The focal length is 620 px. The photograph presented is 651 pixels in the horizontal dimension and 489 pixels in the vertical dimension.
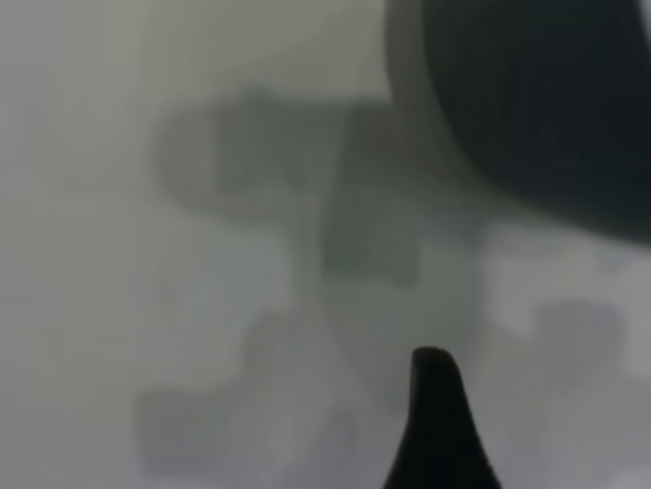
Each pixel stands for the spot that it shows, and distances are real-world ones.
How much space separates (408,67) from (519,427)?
0.112 metres

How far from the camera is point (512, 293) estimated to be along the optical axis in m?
0.184

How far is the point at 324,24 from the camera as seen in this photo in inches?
6.72

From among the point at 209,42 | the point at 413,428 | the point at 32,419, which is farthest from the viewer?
the point at 32,419

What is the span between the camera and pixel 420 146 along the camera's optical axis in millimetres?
177

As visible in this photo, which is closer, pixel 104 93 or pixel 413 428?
pixel 413 428

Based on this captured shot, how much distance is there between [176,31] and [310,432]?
0.122 metres

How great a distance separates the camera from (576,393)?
18.9 cm

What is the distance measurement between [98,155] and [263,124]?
48 millimetres

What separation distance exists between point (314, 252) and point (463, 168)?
0.161ft

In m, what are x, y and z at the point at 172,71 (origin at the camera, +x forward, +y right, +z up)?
(0.172, -0.044, 0.049)

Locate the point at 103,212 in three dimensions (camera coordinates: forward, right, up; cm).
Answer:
(17.9, -6.6, 1.1)

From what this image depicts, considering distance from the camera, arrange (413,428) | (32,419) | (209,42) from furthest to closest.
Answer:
(32,419) → (209,42) → (413,428)

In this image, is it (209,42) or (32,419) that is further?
(32,419)

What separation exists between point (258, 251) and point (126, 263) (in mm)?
38

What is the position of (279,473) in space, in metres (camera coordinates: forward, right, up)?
(0.192, -0.016, -0.068)

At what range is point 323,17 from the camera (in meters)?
0.170

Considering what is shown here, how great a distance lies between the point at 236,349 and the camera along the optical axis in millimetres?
185

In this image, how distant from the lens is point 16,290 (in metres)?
0.184

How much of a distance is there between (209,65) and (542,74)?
92 mm

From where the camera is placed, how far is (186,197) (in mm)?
178

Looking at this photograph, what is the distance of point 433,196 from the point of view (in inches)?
7.07

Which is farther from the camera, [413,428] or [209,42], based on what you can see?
[209,42]
